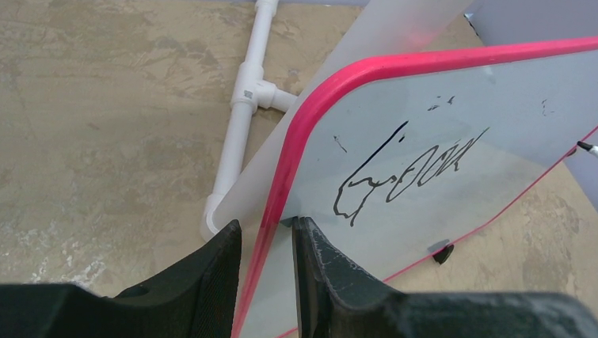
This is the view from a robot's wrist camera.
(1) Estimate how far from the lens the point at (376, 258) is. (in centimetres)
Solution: 28.2 cm.
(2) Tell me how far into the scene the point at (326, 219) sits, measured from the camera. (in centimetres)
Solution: 16.7 cm.
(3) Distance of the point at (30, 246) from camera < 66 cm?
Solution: Yes.
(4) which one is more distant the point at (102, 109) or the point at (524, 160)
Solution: The point at (102, 109).
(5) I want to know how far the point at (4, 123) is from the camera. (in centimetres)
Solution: 32.0 cm.
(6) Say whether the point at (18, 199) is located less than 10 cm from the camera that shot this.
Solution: No.
